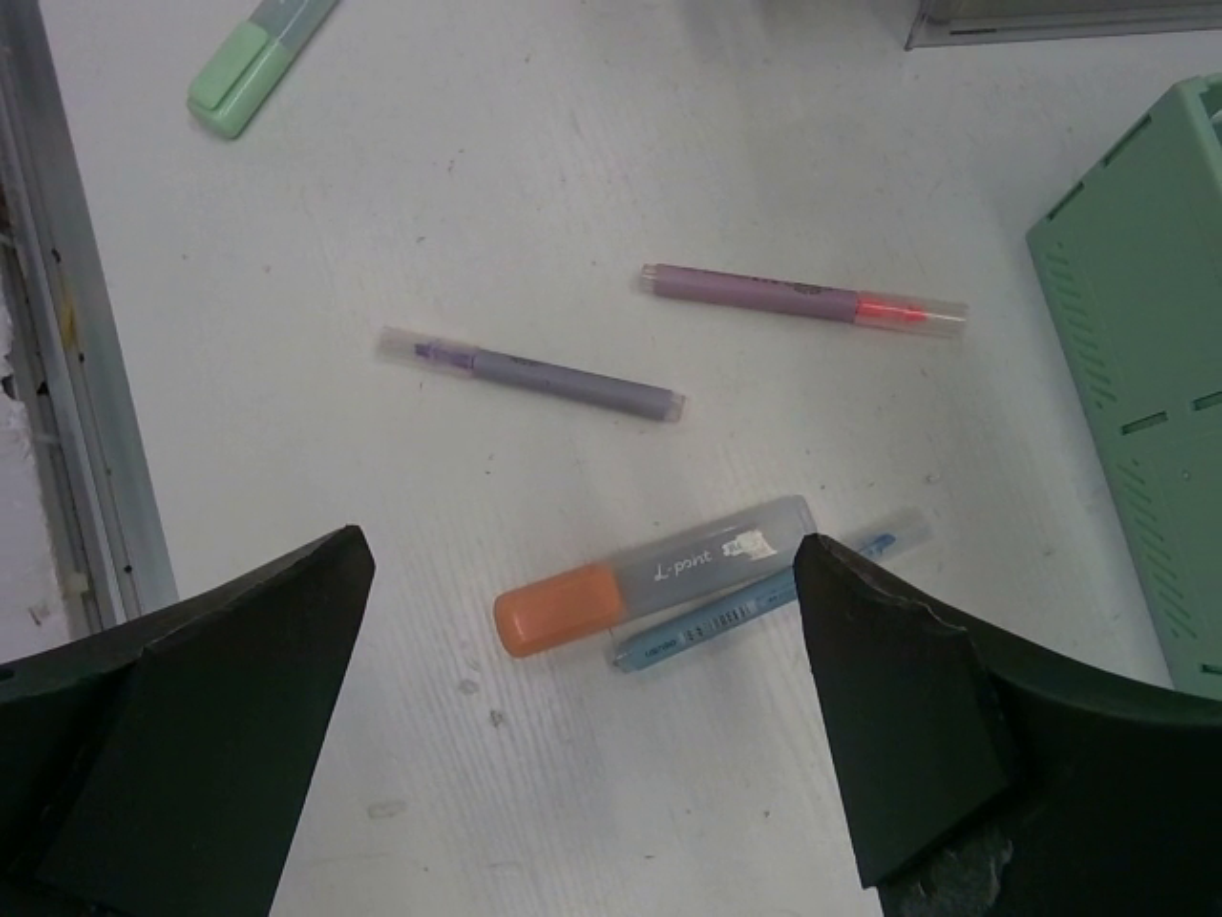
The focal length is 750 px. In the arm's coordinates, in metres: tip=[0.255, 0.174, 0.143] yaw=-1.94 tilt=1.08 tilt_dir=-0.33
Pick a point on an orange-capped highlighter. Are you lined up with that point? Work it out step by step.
Orange-capped highlighter: pixel (736, 549)
Going straight down, the gripper lands at: (614, 581)
Offset right in the picture ≈ 0.042 m
Offset up in the picture ≈ 0.011 m
Picture right, in the arm's axes = (cos(yaw), sin(yaw)) = (cos(-1.94), sin(-1.94)) = (-0.361, -0.933)
Picture up, in the arm's axes = (-sin(yaw), cos(yaw)) = (0.933, -0.361)
Move = offset right * picture right + offset up * picture up = 0.042 * (-0.361, -0.933) + 0.011 * (0.933, -0.361) = (-0.005, -0.043) m
Target = tip + move = (0.255, 0.174) + (-0.005, -0.043) = (0.250, 0.131) m
Length of the move = sqrt((-0.005)^2 + (-0.043)^2) = 0.043 m
Lined up (within 0.02 m)? 0.043 >= 0.02, so no
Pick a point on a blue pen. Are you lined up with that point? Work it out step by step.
Blue pen: pixel (902, 530)
Going straight down, the gripper lands at: (614, 581)
Offset right in the picture ≈ 0.103 m
Offset up in the picture ≈ 0.019 m
Picture right, in the arm's axes = (cos(yaw), sin(yaw)) = (cos(-1.94), sin(-1.94)) = (-0.361, -0.933)
Picture up, in the arm's axes = (-sin(yaw), cos(yaw)) = (0.933, -0.361)
Move = offset right * picture right + offset up * picture up = 0.103 * (-0.361, -0.933) + 0.019 * (0.933, -0.361) = (-0.019, -0.103) m
Target = tip + move = (0.255, 0.174) + (-0.019, -0.103) = (0.236, 0.071) m
Length of the move = sqrt((-0.019)^2 + (-0.103)^2) = 0.105 m
Lined up (within 0.02 m)? 0.105 >= 0.02, so no
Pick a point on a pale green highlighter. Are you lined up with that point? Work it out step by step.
Pale green highlighter: pixel (260, 48)
Going straight down, the gripper lands at: (614, 581)
Offset right in the picture ≈ -0.151 m
Offset up in the picture ≈ 0.217 m
Picture right, in the arm's axes = (cos(yaw), sin(yaw)) = (cos(-1.94), sin(-1.94)) = (-0.361, -0.933)
Picture up, in the arm's axes = (-sin(yaw), cos(yaw)) = (0.933, -0.361)
Move = offset right * picture right + offset up * picture up = -0.151 * (-0.361, -0.933) + 0.217 * (0.933, -0.361) = (0.257, 0.063) m
Target = tip + move = (0.255, 0.174) + (0.257, 0.063) = (0.512, 0.237) m
Length of the move = sqrt(0.257^2 + 0.063^2) = 0.265 m
Lined up (within 0.02 m)? 0.265 >= 0.02, so no
